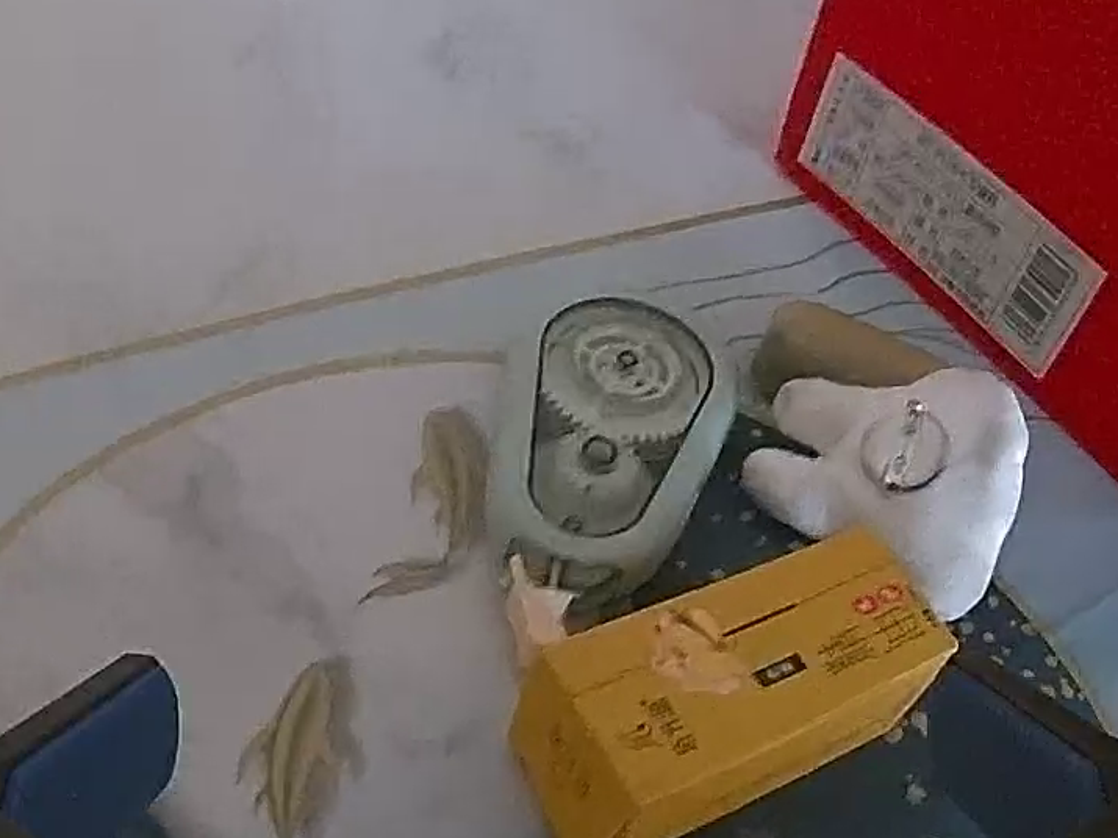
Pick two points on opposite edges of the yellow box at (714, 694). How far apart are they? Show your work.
Physical size ≈ 7.5 cm
Edge pixels: (530, 781), (922, 598)
Size in pixels = √((922 - 530)² + (781 - 598)²) = 433 px
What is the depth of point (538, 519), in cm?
21.9
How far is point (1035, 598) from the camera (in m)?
0.25
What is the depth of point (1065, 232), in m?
0.27
